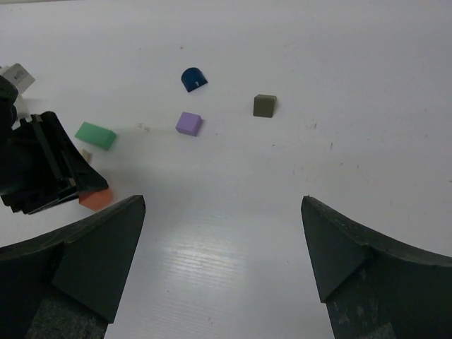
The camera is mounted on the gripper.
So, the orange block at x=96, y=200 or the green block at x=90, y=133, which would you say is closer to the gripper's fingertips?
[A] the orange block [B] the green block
A
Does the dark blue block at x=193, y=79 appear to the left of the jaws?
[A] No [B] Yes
B
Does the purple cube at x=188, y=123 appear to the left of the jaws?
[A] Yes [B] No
A
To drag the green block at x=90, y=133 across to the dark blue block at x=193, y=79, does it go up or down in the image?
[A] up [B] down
A
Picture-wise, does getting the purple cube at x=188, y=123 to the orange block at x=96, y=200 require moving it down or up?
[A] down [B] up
A
